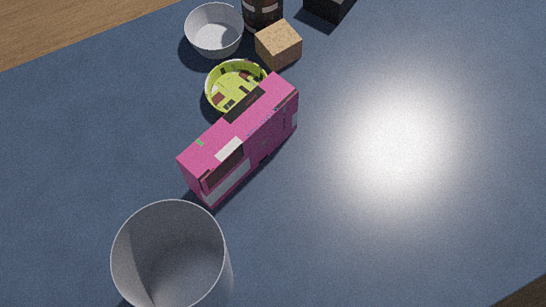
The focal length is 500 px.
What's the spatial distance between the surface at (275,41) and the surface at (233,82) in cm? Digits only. 10.1
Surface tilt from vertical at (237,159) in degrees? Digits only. 0
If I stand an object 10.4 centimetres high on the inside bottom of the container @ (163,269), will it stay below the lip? yes
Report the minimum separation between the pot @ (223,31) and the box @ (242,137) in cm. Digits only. 12.8
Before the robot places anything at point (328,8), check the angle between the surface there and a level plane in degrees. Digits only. 90
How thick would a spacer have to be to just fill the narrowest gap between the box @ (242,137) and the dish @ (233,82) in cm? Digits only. 1.2
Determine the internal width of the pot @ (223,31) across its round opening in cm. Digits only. 10.3
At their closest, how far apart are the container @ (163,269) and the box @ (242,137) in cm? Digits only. 4.7
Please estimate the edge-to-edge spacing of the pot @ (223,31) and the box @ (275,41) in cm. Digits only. 2.2
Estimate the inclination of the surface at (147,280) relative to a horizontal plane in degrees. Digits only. 86
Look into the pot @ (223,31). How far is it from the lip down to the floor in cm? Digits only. 4.0
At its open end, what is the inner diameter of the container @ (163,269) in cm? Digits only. 13.0
